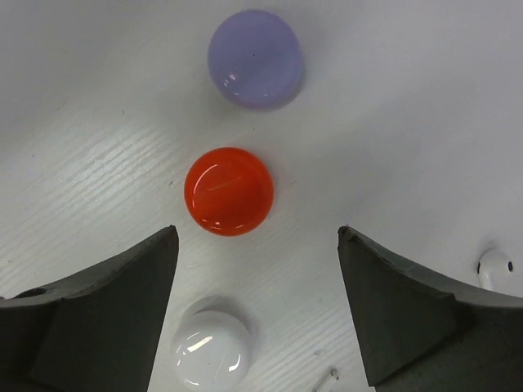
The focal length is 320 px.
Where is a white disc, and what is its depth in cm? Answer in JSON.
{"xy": [211, 351], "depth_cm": 18.9}
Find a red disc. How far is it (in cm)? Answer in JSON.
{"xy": [229, 190], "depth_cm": 16.9}
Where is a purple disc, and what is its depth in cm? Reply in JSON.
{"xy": [255, 59], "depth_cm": 16.2}
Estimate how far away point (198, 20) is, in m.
0.17
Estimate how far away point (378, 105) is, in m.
0.18
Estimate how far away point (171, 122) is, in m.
0.18
